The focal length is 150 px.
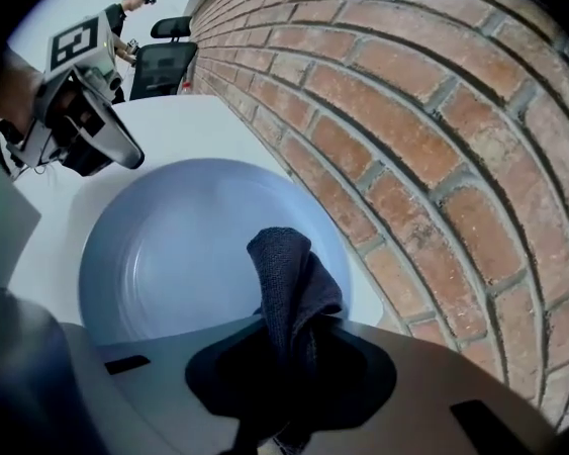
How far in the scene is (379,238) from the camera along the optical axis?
0.172m

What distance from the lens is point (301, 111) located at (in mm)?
216

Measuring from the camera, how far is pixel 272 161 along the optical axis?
0.957ft

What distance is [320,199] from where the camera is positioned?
23.5 centimetres

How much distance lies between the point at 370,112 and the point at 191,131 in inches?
13.20

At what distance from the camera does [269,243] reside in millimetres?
102

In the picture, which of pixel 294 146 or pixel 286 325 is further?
pixel 294 146

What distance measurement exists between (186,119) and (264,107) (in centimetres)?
19.4

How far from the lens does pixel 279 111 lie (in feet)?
0.836

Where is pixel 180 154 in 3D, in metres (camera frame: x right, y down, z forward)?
(-0.186, -0.132, 0.235)

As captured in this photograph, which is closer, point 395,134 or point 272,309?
point 272,309

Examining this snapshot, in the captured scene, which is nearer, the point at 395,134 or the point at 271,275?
the point at 271,275

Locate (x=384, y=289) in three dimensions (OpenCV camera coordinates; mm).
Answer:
(139, 85, 177)

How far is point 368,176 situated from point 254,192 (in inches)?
5.73

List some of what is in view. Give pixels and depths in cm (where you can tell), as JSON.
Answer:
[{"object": "cloth", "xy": [287, 281], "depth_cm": 9.1}, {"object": "black office chair", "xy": [167, 66]}, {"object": "brick wall", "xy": [425, 142]}, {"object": "plate", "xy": [171, 262]}, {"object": "person", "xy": [117, 17]}]

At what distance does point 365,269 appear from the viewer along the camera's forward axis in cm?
19.7

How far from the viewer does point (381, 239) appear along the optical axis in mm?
170

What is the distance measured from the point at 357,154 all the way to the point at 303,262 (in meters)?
0.154
